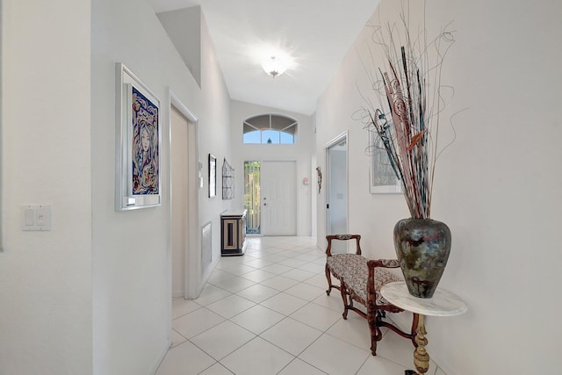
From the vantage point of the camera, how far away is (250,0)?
2783 millimetres

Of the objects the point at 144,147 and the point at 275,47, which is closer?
the point at 144,147

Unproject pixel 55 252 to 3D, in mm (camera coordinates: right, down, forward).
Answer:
(-1008, 291, 1076)

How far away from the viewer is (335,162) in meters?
4.84

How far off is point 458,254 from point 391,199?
0.88 meters

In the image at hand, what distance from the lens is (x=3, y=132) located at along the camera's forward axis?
107 cm

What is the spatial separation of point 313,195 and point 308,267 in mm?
2949

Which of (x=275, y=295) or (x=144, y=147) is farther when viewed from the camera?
(x=275, y=295)

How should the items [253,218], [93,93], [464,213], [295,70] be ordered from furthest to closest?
1. [253,218]
2. [295,70]
3. [464,213]
4. [93,93]

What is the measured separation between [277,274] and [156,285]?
7.26 feet

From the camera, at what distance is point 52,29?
1.08m

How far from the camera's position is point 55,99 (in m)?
1.08

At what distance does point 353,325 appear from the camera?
2322mm

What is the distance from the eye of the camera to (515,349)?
1.22 metres

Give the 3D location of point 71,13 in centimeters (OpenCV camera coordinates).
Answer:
(-94, -78, 108)

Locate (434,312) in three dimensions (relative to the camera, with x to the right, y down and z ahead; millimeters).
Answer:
(802, 653, 1259)

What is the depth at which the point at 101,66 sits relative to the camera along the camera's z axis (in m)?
1.16

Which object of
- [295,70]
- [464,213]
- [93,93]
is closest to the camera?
[93,93]

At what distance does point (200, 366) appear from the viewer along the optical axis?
1765mm

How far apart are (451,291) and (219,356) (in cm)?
177

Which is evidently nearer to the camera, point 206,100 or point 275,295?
point 275,295

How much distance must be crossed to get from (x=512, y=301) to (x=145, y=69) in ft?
8.37

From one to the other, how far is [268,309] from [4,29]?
279cm
